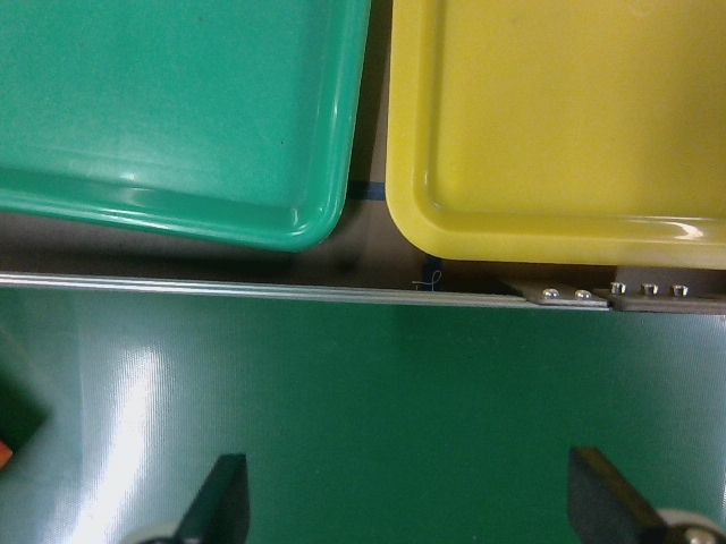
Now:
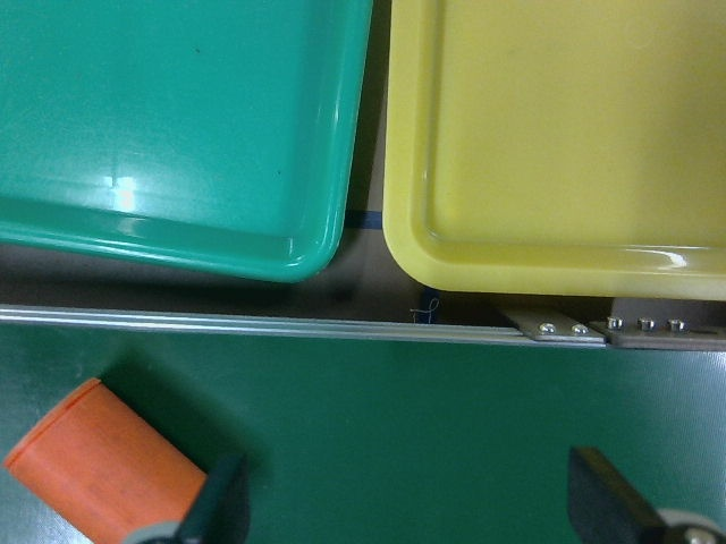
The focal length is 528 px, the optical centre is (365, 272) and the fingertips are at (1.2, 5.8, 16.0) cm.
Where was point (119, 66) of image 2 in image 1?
[121, 35]
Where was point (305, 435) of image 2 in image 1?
[305, 406]
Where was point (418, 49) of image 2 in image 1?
[420, 14]
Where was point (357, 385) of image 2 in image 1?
[360, 350]
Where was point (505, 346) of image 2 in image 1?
[508, 309]
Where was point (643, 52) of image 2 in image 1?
[646, 20]
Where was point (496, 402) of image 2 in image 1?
[499, 367]
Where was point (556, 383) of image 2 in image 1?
[559, 347]
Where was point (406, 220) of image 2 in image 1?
[409, 190]
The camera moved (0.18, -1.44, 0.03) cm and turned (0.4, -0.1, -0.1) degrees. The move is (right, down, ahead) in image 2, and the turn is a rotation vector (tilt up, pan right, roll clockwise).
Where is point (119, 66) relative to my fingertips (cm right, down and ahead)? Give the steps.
Same point in image 1: (121, 35)
Lens distortion: small
Without the rotation = (121, 35) rotated by (-0.4, 0.1, 0.1) degrees = (123, 39)
Disparity in y = 39 - 66 = -27 px
Pixels from centre = 39 - 272 = -233 px
Depth = (focal length * move down - pixels from centre * move ahead) / disparity = (528 * (-1.44) - (-233) * 0.03) / (-27) = (-760.32 - (-6.99)) / (-27) = -753.33 / (-27) = 27.9 cm
Right of the camera = (x - centre x) * depth / focal length = (119 - 365) * 27.9 / 528 = -13.0 cm
Down from the camera = (y - centre y) * depth / focal length = (66 - 272) * 27.9 / 528 = -10.9 cm
From the fingertips = (right, down, depth) - fingertips = (-13.0, -10.9, 27.9) - (1.2, 5.8, 16.0) = (-14.2, -16.7, 11.9) cm
Would the fingertips close on that exact spot? no
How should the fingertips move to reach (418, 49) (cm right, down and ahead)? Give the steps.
Same point in image 1: (420, 14)
Lens distortion: small
Without the rotation = (420, 14) rotated by (-0.4, 0.1, 0.1) degrees = (421, 19)
Disparity in y = 19 - 49 = -30 px
Pixels from centre = 19 - 272 = -253 px
Depth = (focal length * move down - pixels from centre * move ahead) / disparity = (528 * (-1.44) - (-253) * 0.03) / (-30) = (-760.32 - (-7.59)) / (-30) = -752.73 / (-30) = 25.1 cm
Right of the camera = (x - centre x) * depth / focal length = (418 - 365) * 25.1 / 528 = 2.5 cm
Down from the camera = (y - centre y) * depth / focal length = (49 - 272) * 25.1 / 528 = -10.6 cm
From the fingertips = (right, down, depth) - fingertips = (2.5, -10.6, 25.1) - (1.2, 5.8, 16.0) = (1.3, -16.4, 9.1) cm
Would the fingertips close on that exact spot? no
